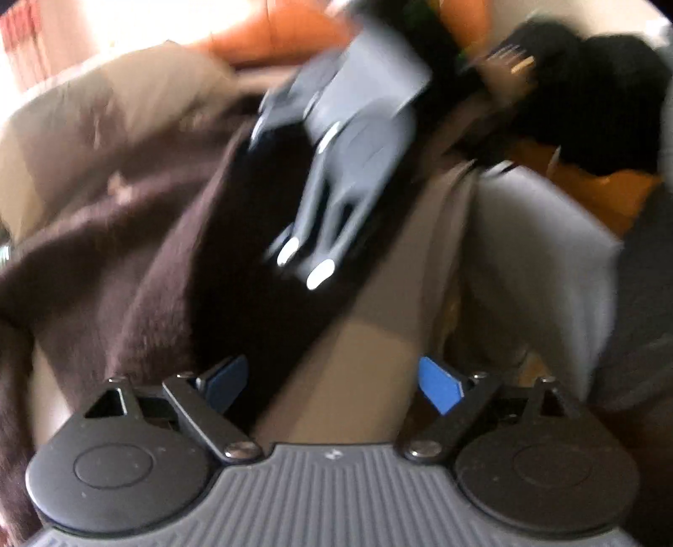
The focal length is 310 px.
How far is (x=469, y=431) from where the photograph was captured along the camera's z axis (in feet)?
0.217

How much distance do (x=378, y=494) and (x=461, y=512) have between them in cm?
1.6

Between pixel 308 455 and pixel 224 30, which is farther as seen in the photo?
pixel 224 30

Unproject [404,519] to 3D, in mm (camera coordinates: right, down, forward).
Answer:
(12, 41, 41)

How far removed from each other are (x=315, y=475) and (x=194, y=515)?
2.5cm

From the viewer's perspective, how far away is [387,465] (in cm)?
5.6

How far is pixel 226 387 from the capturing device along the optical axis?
0.380 ft

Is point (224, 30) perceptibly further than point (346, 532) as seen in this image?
Yes

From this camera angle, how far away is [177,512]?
38 millimetres

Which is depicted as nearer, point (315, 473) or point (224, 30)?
point (315, 473)

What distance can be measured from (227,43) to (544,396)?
1.278 meters

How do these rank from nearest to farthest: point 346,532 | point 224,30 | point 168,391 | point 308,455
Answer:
point 346,532
point 308,455
point 168,391
point 224,30

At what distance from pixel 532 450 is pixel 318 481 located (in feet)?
0.154

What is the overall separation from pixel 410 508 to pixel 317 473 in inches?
0.77

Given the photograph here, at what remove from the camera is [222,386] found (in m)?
0.112

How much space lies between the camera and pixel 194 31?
0.873 meters

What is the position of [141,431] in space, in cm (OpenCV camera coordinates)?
(-4.6, 3.6, 5.9)

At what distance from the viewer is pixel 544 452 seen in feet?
0.164

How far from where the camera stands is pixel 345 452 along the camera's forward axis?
0.060 metres

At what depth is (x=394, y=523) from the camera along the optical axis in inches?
1.59

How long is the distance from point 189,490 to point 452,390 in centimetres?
9.1

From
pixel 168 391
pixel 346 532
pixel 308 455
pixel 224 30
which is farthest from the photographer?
pixel 224 30

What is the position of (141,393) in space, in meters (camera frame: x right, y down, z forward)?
(-0.061, 0.036, 0.082)
